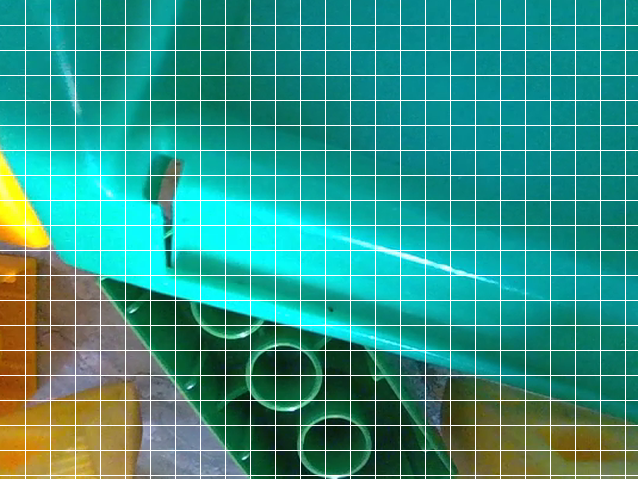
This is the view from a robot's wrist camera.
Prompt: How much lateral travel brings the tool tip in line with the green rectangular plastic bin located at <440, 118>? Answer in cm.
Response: right: 2.9 centimeters

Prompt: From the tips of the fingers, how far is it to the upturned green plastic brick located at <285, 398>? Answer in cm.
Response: 1.4 centimeters

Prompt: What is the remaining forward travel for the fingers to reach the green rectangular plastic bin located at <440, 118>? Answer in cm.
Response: 2.0 centimeters

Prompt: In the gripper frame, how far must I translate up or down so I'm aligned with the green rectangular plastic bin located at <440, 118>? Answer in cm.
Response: up: 5.2 centimeters

